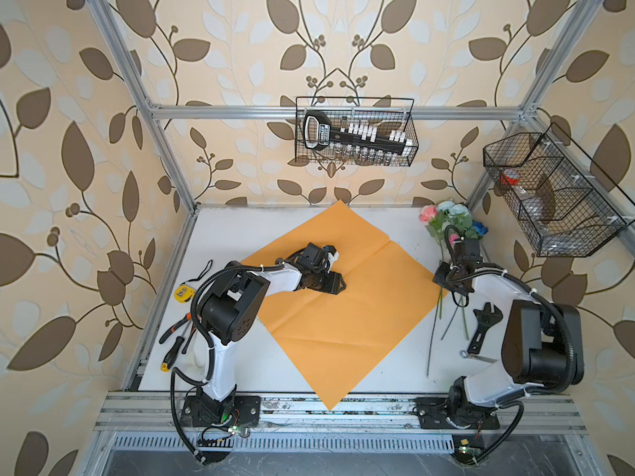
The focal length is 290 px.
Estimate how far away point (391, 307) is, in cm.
94.1
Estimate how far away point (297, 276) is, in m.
0.711
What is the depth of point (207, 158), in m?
1.092
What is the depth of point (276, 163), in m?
1.104
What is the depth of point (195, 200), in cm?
125.8
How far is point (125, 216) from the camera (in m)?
0.853
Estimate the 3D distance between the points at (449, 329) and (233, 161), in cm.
94.0
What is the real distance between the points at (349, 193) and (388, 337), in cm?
60.0
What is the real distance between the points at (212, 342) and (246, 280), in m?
0.131
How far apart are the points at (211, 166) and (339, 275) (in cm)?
65.3
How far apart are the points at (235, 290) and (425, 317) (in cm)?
63.4
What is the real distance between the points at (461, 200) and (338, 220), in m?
0.542
